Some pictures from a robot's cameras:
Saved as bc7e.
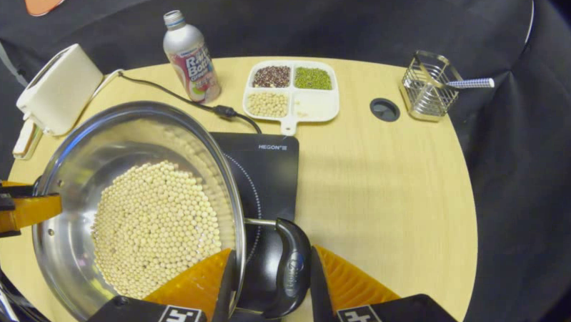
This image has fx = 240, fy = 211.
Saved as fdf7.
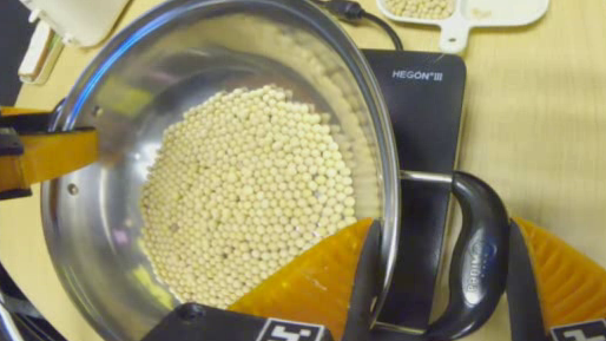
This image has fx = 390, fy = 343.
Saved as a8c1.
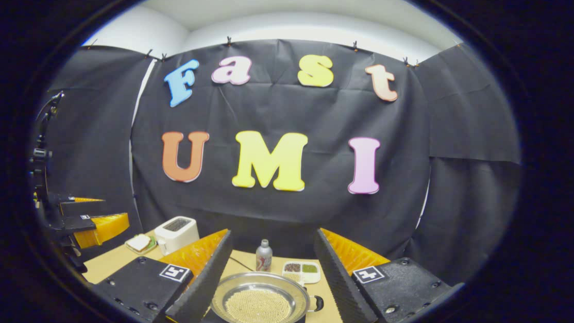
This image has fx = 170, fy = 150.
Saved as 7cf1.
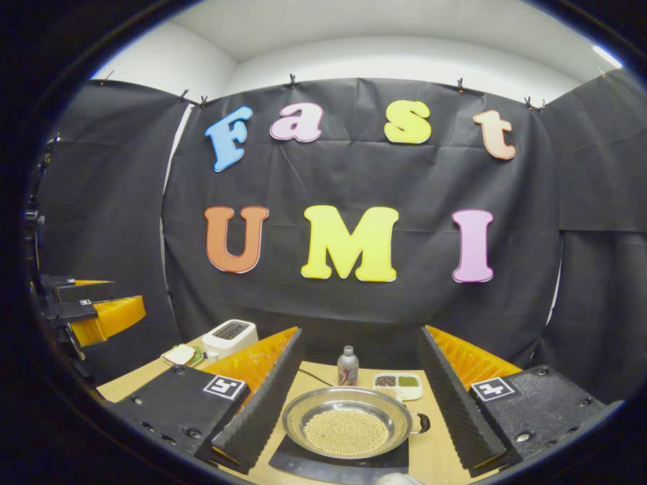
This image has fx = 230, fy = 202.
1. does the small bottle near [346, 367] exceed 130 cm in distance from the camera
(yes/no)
no
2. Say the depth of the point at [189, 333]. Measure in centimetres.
From where the picture was taken, the point at [189, 333] is about 100.3 cm away.
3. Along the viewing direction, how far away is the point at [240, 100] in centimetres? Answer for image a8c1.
As far as I can tell, the point at [240, 100] is 80.1 cm from the camera.
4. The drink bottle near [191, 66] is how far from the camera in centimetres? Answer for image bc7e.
In camera coordinates, the drink bottle near [191, 66] has a depth of 30.1 cm.
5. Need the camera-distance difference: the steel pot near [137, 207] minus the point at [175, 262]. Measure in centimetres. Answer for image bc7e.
The front-to-back separation from the point at [175, 262] back to the steel pot near [137, 207] is 3.2 cm.
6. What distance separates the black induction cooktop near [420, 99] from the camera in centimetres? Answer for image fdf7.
Relative to the camera, the black induction cooktop near [420, 99] sits at a depth of 22.3 cm.
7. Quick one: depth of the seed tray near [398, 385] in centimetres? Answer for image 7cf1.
The camera is separated from the seed tray near [398, 385] by 56.4 cm.
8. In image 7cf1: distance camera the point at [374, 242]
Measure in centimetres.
The range from the camera to the point at [374, 242] is 79.7 cm.
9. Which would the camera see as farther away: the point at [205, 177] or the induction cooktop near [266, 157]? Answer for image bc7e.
For the point at [205, 177] versus the induction cooktop near [266, 157], the deeper object is the induction cooktop near [266, 157].
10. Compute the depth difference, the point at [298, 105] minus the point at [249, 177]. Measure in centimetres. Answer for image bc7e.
The extra depth of the point at [298, 105] over the point at [249, 177] is 9.6 cm.
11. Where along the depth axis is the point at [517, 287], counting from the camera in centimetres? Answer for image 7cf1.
The estimated depth of the point at [517, 287] from the camera is 60.8 cm.
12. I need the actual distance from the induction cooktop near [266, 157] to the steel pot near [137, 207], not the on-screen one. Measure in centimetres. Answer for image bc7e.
The segment joining the induction cooktop near [266, 157] and the steel pot near [137, 207] has a length of 16.1 cm.
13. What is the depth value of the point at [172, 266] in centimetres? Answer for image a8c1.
The distance from the camera to the point at [172, 266] is 5.8 cm.
